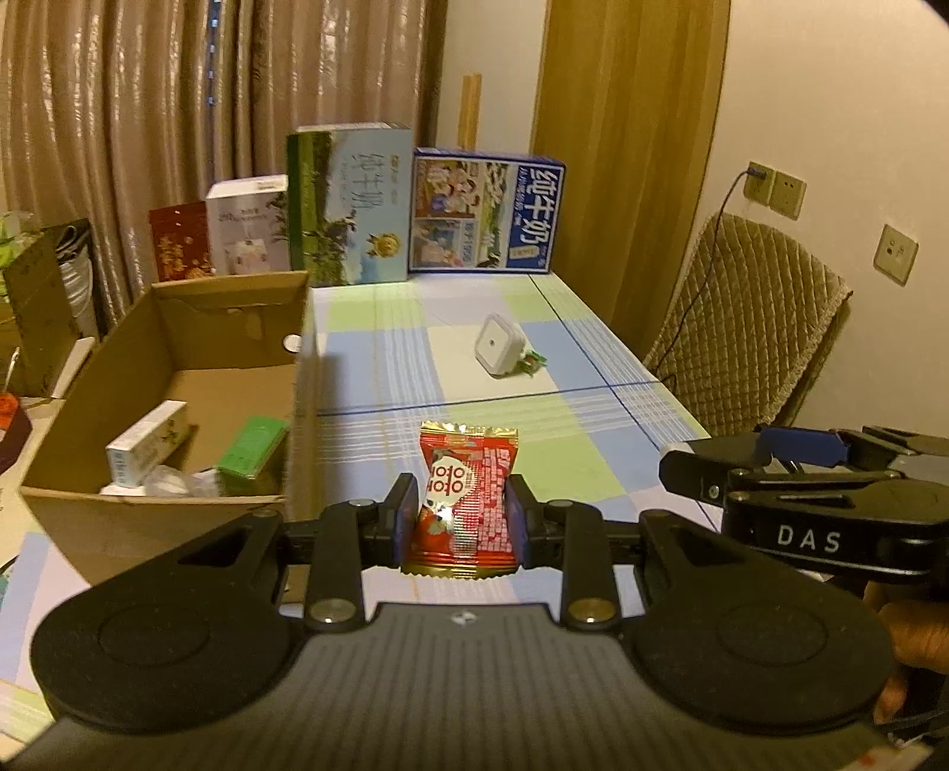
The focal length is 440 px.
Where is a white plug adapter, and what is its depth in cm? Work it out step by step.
Position in the image: (499, 344)
Opposite edges: (487, 372), (512, 322)
Size in the image = sqrt((512 - 487)**2 + (372 - 322)**2) = 56 px
Physical size ~ 7.3 cm
Distance = focal length * physical size / size in the image = 440 * 7.3 / 56 = 57.4 cm
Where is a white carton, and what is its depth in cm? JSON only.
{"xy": [146, 442], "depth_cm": 32.7}
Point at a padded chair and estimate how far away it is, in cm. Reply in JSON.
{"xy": [748, 333], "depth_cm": 83.7}
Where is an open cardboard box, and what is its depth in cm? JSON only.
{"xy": [178, 356], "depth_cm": 50.1}
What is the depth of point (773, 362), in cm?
76.6
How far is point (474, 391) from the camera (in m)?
0.550
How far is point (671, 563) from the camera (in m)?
0.069
